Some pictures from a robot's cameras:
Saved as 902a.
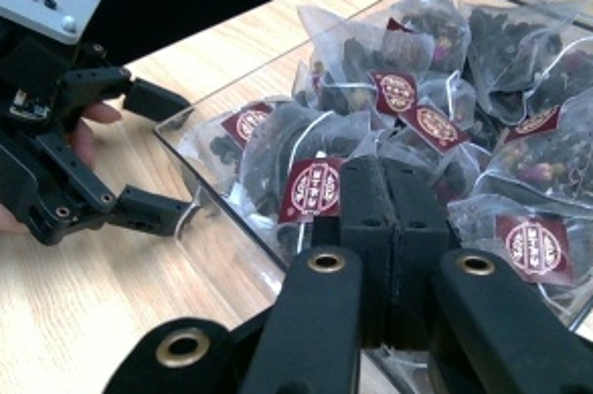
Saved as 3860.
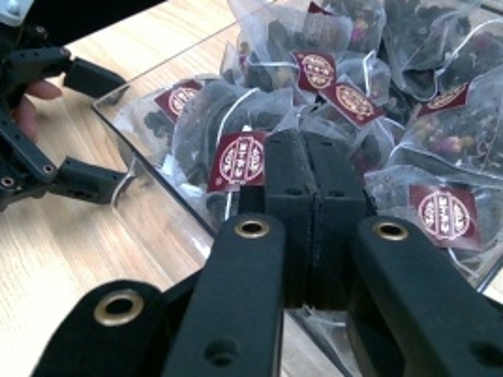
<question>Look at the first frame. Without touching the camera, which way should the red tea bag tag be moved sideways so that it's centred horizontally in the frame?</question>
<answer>left</answer>
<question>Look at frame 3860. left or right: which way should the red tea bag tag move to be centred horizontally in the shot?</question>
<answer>left</answer>
